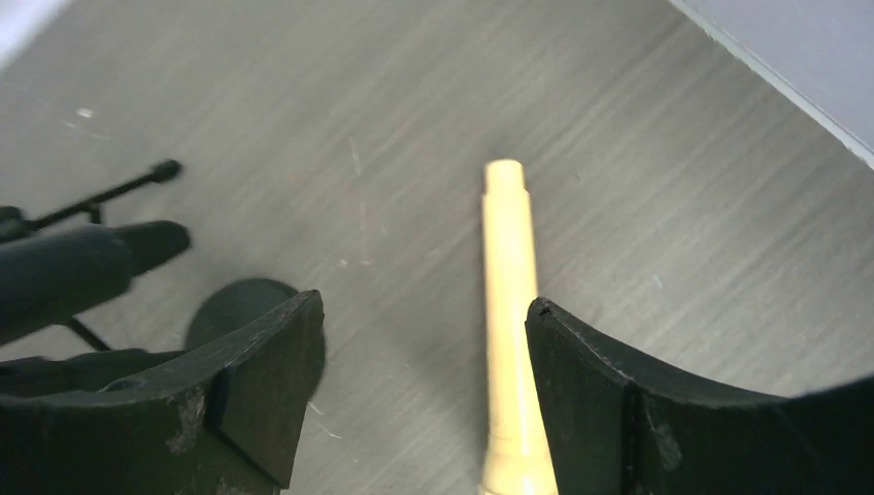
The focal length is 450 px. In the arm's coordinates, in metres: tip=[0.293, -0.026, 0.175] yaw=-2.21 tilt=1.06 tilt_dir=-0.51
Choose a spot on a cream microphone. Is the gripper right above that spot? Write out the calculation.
Cream microphone: pixel (511, 330)
Going straight down, the gripper lands at: (478, 318)
Gap right in the picture ≈ 0.023 m
Gap up in the picture ≈ -0.008 m
Picture right, in the arm's axes = (cos(yaw), sin(yaw)) = (cos(-2.21), sin(-2.21)) = (-0.597, -0.803)
Picture up, in the arm's axes = (-sin(yaw), cos(yaw)) = (0.803, -0.597)
Move = gap right × picture right + gap up × picture up = 0.023 × (-0.597, -0.803) + (-0.008) × (0.803, -0.597) = (-0.020, -0.014) m
New position = tip + move = (0.293, -0.026) + (-0.020, -0.014) = (0.273, -0.040) m
Distance to move = √((-0.020)² + (-0.014)²) = 0.024 m
Lined up (within 0.02 m)? 0.024 ≥ 0.02, so no
